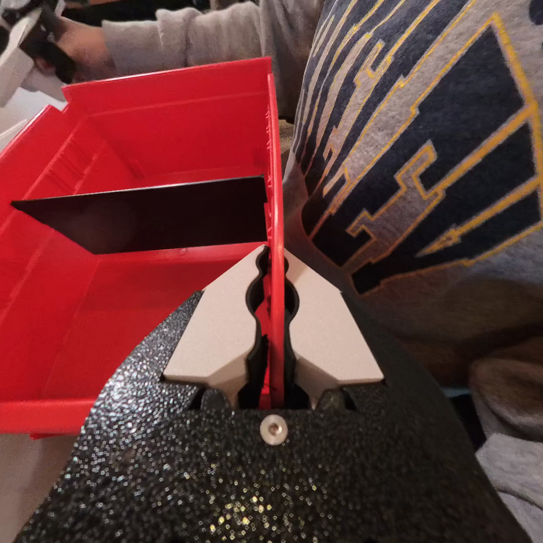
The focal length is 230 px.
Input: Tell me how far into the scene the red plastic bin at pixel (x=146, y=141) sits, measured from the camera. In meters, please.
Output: 0.265 m.
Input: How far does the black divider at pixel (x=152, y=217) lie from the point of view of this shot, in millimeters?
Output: 188 mm.
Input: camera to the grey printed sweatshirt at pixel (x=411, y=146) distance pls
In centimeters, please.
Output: 14.5 cm.
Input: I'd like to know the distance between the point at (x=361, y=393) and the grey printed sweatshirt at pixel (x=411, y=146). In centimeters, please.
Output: 15.5 cm.
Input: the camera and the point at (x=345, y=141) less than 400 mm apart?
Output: Yes.
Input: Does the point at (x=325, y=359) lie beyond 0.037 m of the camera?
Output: Yes.
